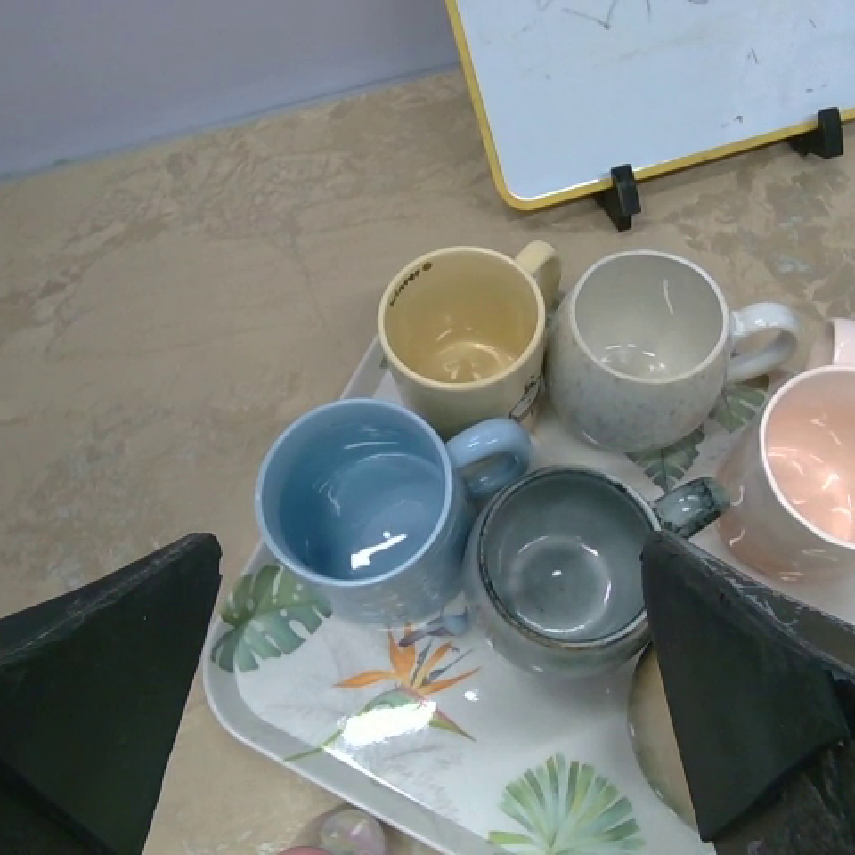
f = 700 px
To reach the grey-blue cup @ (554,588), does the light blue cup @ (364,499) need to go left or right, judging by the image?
right
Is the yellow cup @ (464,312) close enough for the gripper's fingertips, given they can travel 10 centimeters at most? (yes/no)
no
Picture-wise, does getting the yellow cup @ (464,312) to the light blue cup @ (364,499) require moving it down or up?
down
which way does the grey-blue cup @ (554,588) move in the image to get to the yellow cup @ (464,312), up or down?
up
